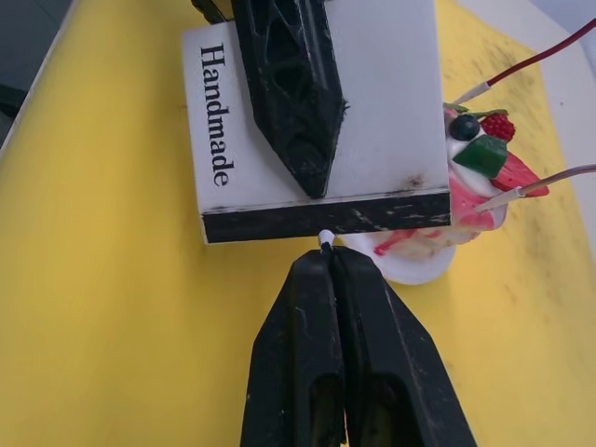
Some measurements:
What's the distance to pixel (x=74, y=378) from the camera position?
5.4 in
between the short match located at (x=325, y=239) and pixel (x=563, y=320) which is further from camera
pixel (x=563, y=320)
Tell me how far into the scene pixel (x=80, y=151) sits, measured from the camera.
6.6 in
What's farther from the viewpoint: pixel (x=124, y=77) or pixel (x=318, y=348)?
pixel (x=124, y=77)
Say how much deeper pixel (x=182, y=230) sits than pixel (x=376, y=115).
2.5 in
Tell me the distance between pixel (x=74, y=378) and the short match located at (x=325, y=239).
4.4 in
